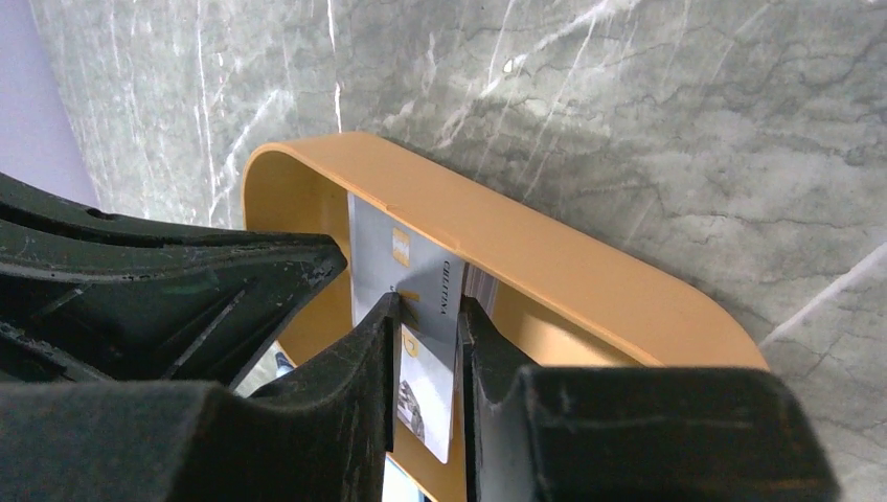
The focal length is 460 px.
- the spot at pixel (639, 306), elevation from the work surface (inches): 1.1
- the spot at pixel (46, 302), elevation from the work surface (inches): 4.4
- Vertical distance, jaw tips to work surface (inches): 1.1
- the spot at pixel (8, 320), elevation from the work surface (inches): 4.7
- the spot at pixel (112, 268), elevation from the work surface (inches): 3.8
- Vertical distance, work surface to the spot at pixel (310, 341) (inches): 1.3
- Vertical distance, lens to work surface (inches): 4.8
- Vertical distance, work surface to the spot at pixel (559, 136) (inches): 0.0
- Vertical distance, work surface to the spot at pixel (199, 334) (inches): 3.1
